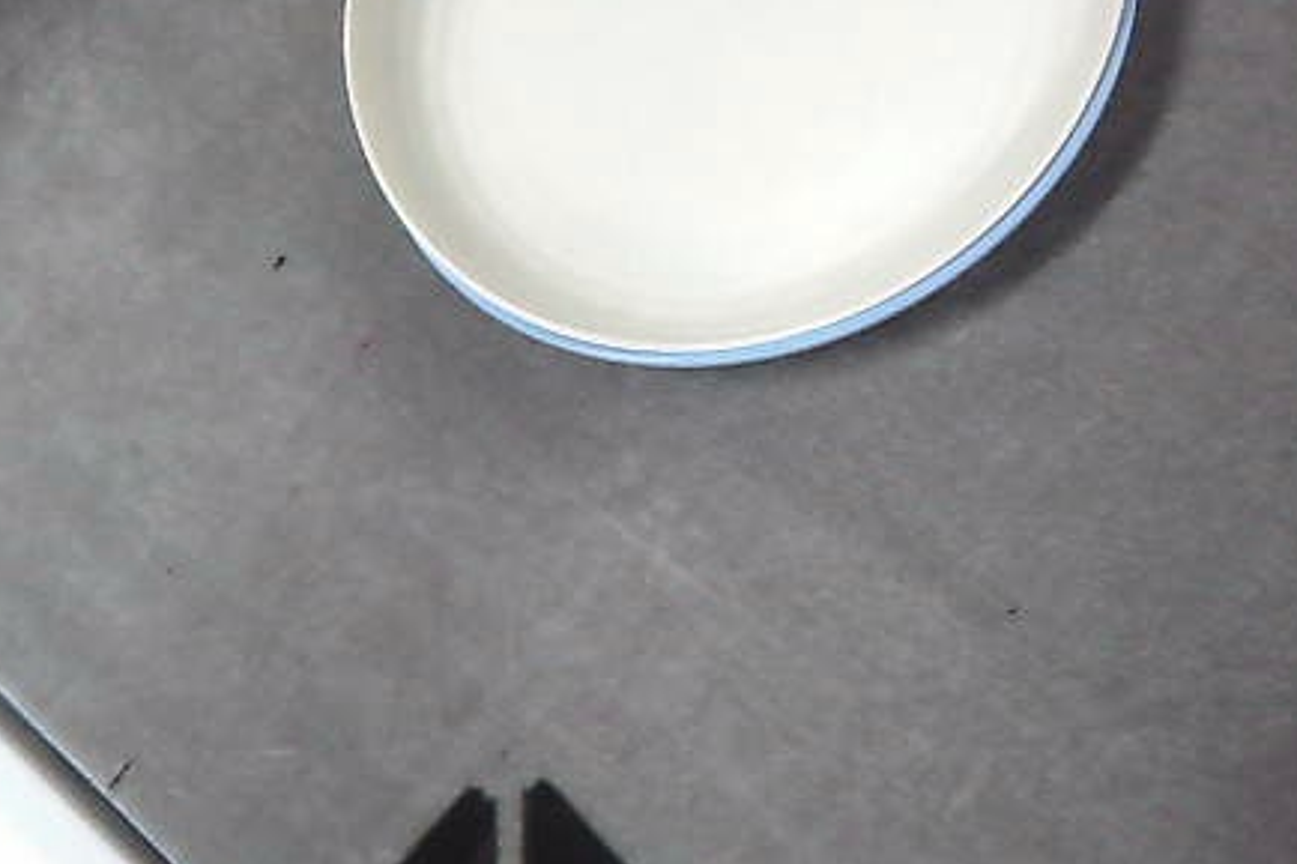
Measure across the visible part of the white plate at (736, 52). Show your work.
Actual size ~ 20.3 cm
Edge pixels: (348, 80), (1116, 80)
Apparent size = 1116 - 348 = 768 px
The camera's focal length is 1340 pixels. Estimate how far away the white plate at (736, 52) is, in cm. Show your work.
Depth = focal length * actual size / apparent size = 1340 * 20.3 / 768 = 35.4 cm
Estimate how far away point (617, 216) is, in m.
0.37
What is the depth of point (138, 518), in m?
0.40
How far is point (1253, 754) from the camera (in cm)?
28.8
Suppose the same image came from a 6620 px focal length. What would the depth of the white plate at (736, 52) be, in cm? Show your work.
Depth = focal length * actual size / apparent size = 6620 * 20.3 / 768 = 175.0 cm
